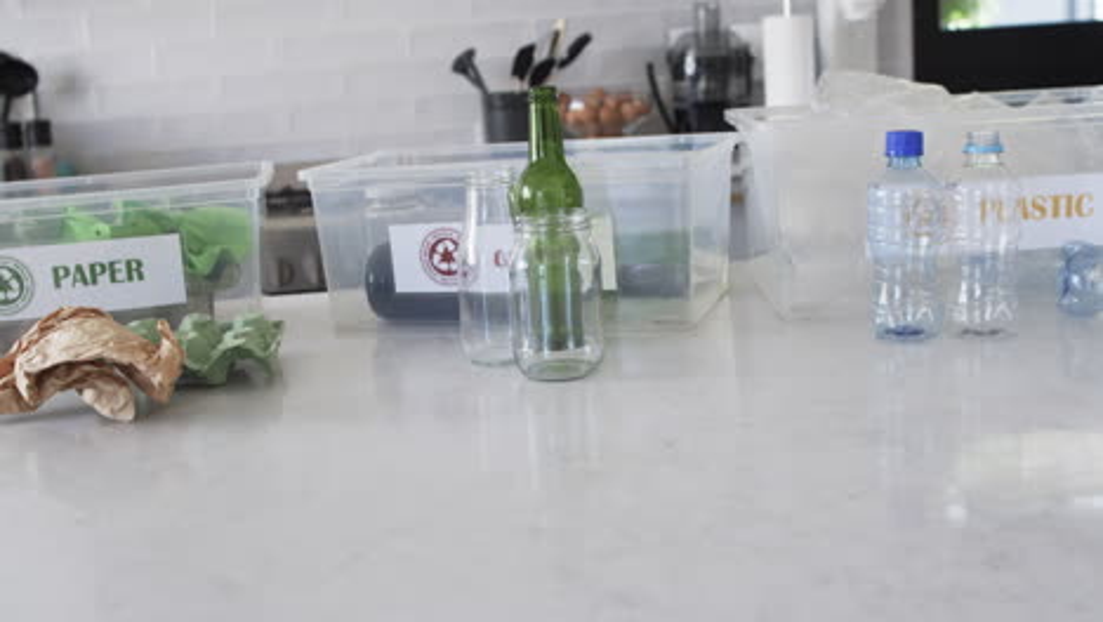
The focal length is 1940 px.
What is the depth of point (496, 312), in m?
1.829
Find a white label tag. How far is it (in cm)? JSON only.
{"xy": [441, 257], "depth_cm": 194.0}
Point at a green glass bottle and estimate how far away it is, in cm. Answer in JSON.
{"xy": [552, 241], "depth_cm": 176.5}
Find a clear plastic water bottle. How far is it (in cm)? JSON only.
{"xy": [906, 243], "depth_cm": 186.2}
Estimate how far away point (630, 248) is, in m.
1.901
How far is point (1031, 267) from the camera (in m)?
1.920
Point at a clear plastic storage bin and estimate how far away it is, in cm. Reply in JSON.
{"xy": [621, 192], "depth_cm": 189.5}
